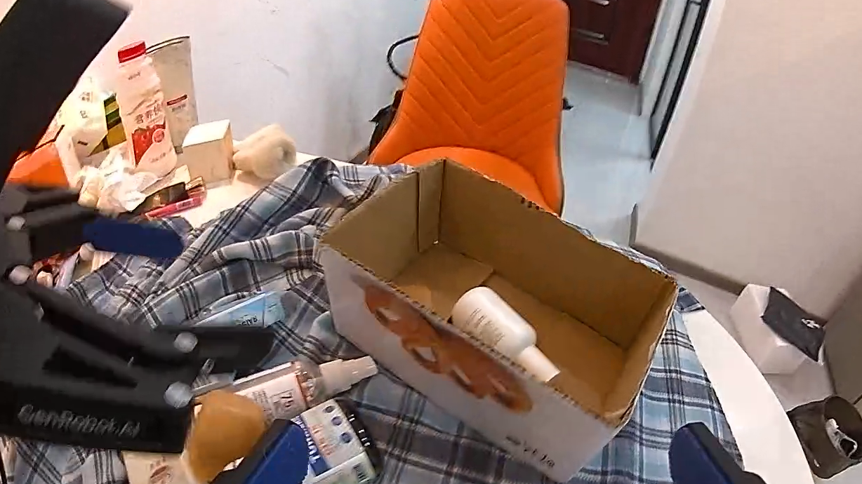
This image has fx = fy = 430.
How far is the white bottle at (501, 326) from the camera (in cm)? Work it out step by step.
Real span ≈ 7.1 cm
Edge pixels: (459, 299), (542, 352)
Apparent span = √((542 − 459)² + (352 − 299)²) = 98 px
Depth = focal length × real span ÷ apparent span = 430 × 7.1 ÷ 98 = 31.2 cm
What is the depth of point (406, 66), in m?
1.51
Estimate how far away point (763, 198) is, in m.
1.27
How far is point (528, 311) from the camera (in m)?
0.35
